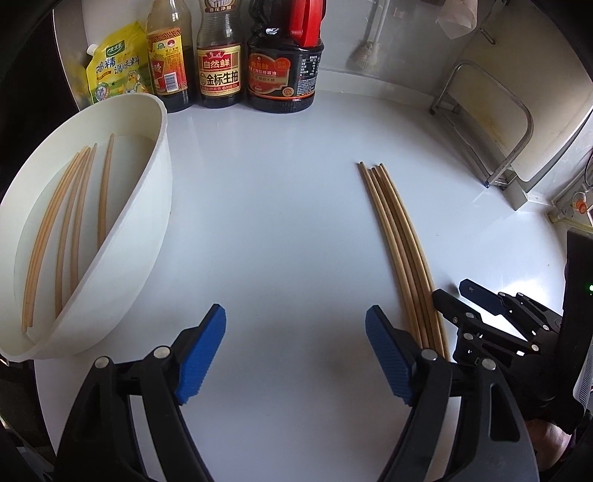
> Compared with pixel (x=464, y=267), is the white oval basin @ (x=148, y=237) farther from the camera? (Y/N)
N
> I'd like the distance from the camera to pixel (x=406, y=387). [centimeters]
6.3 centimeters
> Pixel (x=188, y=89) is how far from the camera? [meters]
0.243 meters
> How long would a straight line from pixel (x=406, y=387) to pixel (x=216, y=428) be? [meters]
0.136 meters
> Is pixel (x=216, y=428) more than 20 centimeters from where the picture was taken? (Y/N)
N
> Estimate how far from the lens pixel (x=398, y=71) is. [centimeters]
29.9 centimeters
